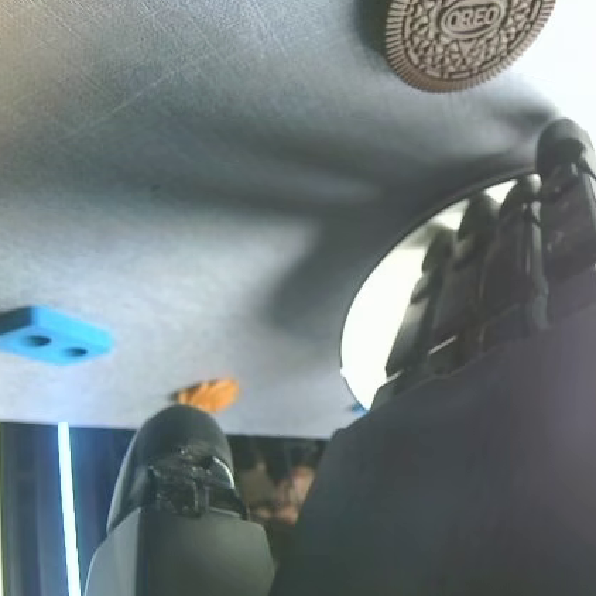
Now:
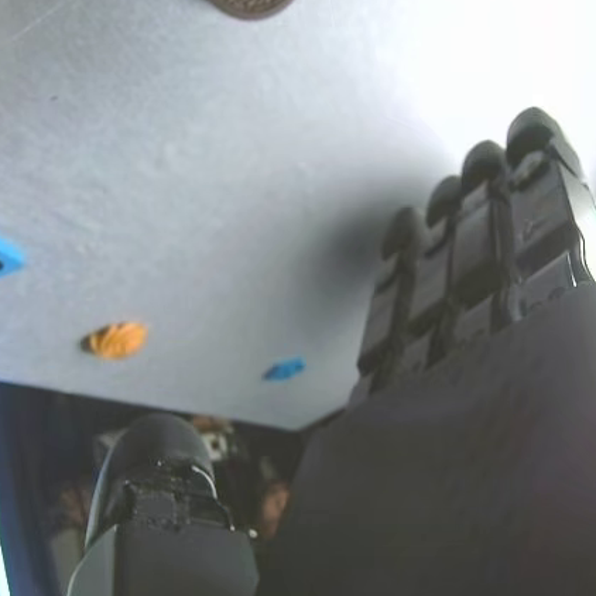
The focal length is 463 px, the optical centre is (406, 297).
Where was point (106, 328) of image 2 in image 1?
[197, 385]
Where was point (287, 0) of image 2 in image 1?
[502, 65]
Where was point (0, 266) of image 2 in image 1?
[84, 352]
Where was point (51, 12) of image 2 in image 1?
[157, 83]
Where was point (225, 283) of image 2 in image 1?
[330, 345]
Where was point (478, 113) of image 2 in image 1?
out of view
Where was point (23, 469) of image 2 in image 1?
[106, 468]
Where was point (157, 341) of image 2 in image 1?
[249, 390]
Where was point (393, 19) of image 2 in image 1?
out of view
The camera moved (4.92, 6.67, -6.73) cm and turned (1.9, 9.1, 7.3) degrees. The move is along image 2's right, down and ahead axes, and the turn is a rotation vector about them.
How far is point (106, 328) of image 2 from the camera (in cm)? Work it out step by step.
Same point in image 1: (197, 385)
Lens distortion: small
With the camera's turn undone = (197, 385) rotated by (-1.9, -9.1, -7.3) degrees = (115, 443)
Parallax in y = 443 - 328 = 115 px
Pixels from centre = 443 - 297 = 146 px
Depth = (focal length × move down - pixels from centre × move ahead) / parallax = (463 × 6.67 - 146 × (-6.73)) / 115 = (3088.21 - (-982.58)) / 115 = 4070.79 / 115 = 35.4 cm
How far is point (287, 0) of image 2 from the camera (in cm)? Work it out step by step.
Same point in image 1: (502, 65)
Lens distortion: small
With the camera's turn undone = (502, 65) rotated by (-1.9, -9.1, -7.3) degrees = (398, 82)
Parallax in x = 398 - 287 = 111 px
Pixels from centre = 398 - 406 = -8 px
Depth = (focal length × move right - pixels from centre × move ahead) / parallax = (463 × 4.92 - (-8) × (-6.73)) / 111 = (2277.96 - 53.84) / 111 = 2224.12 / 111 = 20.0 cm
